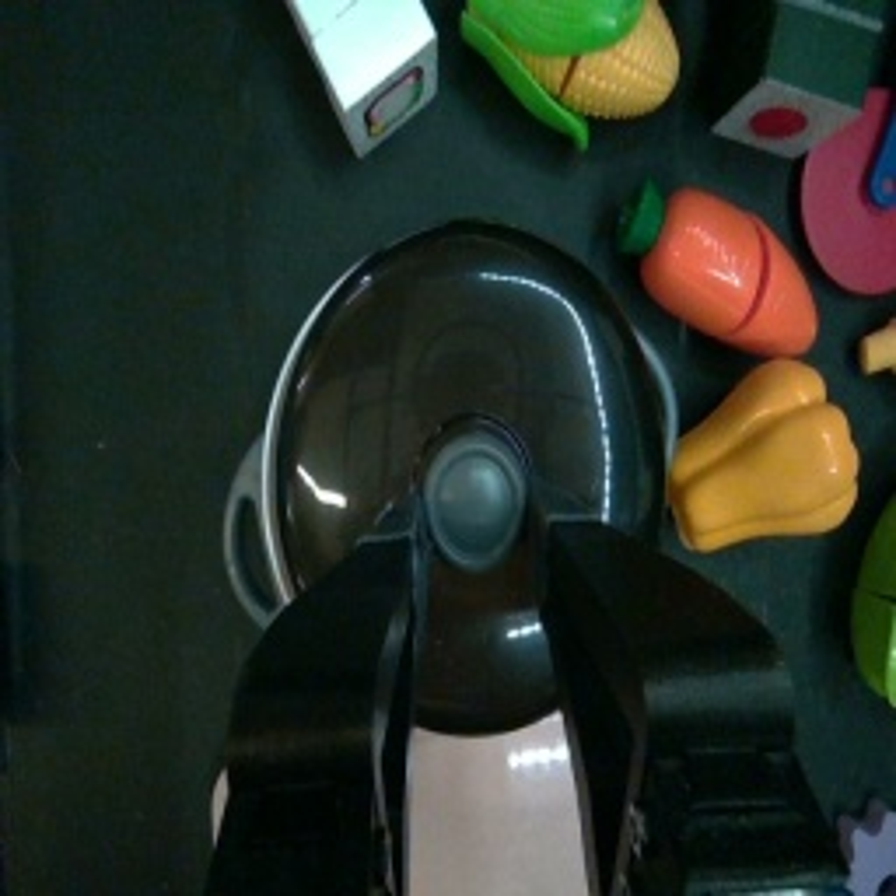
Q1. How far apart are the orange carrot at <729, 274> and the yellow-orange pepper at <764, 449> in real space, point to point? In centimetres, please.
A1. 5.1 cm

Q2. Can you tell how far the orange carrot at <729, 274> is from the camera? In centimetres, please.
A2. 20.5 cm

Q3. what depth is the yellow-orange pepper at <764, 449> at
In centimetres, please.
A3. 19.3 cm

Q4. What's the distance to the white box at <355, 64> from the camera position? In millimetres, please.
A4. 197 mm

